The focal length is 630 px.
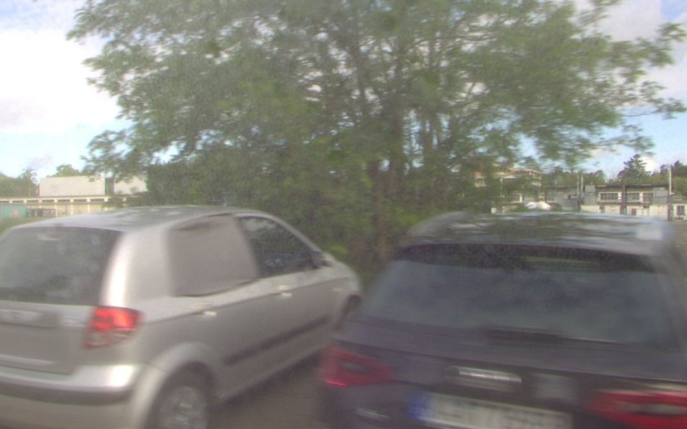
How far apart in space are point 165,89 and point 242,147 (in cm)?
139

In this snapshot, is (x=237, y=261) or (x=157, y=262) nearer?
(x=157, y=262)

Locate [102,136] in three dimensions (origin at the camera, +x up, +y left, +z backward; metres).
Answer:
(1.05, 3.40, -8.58)

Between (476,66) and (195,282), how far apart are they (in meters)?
6.55

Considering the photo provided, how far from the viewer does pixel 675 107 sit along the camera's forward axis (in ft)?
42.8

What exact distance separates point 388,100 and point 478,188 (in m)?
6.48

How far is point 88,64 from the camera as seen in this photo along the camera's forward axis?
20.7 ft

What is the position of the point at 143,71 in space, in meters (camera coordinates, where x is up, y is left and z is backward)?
(1.51, 2.21, -6.72)

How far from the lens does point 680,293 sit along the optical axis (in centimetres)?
241

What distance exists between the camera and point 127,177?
347 inches

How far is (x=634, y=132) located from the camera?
45.7ft

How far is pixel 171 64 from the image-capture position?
699 cm

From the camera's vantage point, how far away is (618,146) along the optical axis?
12.5 m

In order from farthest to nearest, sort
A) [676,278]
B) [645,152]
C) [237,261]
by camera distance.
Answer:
[645,152] > [237,261] > [676,278]

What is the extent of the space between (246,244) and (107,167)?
5.70 m

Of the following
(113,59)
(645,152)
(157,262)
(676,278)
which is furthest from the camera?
(645,152)

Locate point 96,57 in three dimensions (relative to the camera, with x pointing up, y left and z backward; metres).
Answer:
(1.58, 2.59, -6.38)

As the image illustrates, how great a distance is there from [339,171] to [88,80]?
17.8 feet

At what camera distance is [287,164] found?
8.57m

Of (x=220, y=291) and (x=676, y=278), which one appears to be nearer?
(x=676, y=278)

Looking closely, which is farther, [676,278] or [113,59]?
[113,59]

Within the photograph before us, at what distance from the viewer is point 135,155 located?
8796 mm

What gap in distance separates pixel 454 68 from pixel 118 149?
4811 millimetres
